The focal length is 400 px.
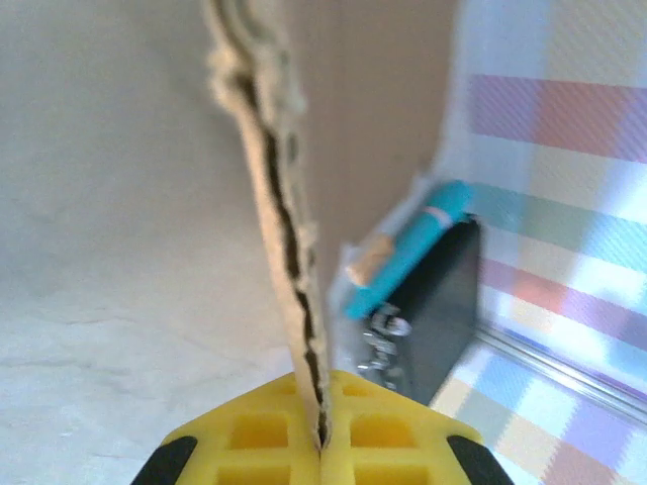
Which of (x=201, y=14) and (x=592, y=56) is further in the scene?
(x=592, y=56)

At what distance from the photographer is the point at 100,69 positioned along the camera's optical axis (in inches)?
7.84

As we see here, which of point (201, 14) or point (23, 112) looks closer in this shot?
point (23, 112)

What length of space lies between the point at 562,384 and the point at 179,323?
0.81m

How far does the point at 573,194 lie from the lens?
0.52m

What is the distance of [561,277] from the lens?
0.64 meters

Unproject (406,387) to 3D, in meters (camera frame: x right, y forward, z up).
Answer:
(0.125, 0.556, -0.202)

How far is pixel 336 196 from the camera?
14.90 inches

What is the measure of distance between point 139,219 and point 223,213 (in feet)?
0.21

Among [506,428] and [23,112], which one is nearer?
[23,112]

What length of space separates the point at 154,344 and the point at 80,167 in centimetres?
13.5

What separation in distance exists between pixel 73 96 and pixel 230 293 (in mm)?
178

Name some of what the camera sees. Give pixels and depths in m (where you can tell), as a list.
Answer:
- black case (445, 303): 0.521 m
- paper box (288, 253)

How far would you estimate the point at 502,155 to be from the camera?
0.55m

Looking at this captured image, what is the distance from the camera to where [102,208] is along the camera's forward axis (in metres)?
0.22

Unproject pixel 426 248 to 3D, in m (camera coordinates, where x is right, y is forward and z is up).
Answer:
(0.137, 0.501, -0.005)

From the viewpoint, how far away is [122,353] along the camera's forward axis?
0.27 meters

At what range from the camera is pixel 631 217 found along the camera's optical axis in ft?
1.61
